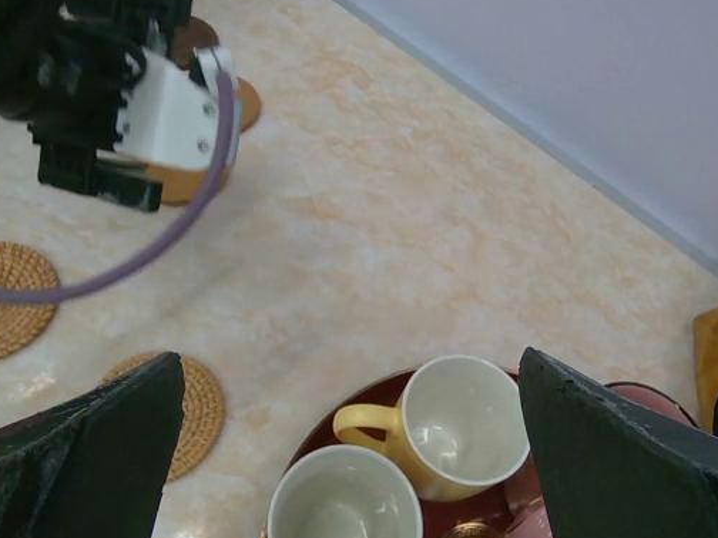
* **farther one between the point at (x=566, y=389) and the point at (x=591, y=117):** the point at (x=591, y=117)
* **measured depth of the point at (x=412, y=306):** 48.7 cm
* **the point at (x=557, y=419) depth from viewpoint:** 12.0 cm
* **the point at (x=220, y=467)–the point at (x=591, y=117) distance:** 50.9 cm
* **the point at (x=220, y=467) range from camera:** 39.3 cm
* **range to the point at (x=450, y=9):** 64.7 cm
